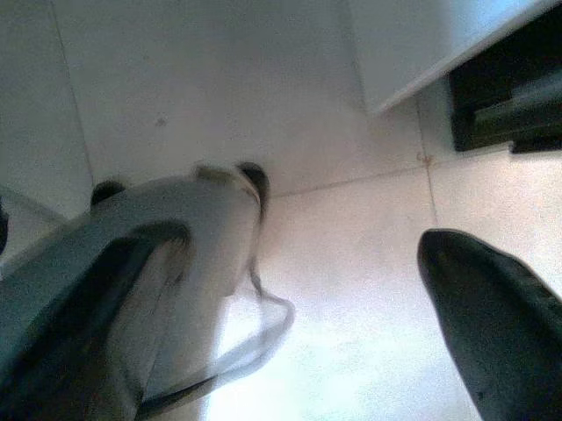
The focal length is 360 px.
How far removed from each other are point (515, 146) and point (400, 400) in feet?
1.565

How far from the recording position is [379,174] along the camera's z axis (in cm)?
59.2

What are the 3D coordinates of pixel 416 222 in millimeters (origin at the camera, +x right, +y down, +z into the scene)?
(229, 27, 601)

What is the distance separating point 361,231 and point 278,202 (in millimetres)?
150

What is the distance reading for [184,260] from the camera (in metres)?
0.101

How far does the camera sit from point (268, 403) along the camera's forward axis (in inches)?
26.15

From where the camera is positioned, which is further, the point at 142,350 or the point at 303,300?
the point at 303,300

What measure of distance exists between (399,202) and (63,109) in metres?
0.587

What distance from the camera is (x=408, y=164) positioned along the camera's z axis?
587 millimetres

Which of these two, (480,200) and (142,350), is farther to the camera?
(480,200)

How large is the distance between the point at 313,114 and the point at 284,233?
20.5cm

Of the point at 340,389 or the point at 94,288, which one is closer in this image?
the point at 94,288

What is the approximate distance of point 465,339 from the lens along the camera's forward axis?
8.0cm

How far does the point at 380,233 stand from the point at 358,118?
197 mm

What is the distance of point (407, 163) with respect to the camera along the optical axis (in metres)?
0.587

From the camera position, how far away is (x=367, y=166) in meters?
0.591

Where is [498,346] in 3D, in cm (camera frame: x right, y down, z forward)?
(4.3, 2.8, 7.0)

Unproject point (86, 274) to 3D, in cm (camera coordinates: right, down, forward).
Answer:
(-3.8, 1.3, 6.9)

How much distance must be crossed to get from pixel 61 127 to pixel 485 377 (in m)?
0.693

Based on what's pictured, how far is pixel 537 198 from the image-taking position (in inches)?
23.13

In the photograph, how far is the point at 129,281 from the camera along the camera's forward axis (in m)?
0.068
